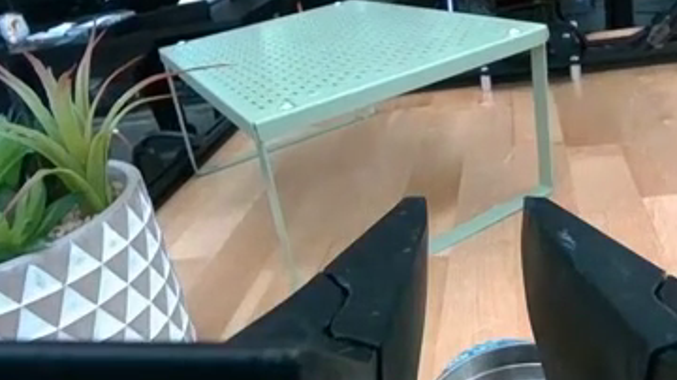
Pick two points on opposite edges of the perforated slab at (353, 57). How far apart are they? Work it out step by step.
True span ≈ 22.9 cm
Endpoints: (204, 96), (507, 18)
Span in the image = √((507 - 204)² + (96 - 18)²) = 313 px
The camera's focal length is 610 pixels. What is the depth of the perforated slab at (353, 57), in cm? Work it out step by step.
Depth = focal length × true span / span in the image = 610 × 22.9 / 313 = 44.6 cm
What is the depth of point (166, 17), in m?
2.194
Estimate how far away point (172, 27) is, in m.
2.070
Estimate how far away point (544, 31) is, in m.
0.427
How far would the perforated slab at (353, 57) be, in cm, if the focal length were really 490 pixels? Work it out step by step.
Depth = focal length × true span / span in the image = 490 × 22.9 / 313 = 35.8 cm
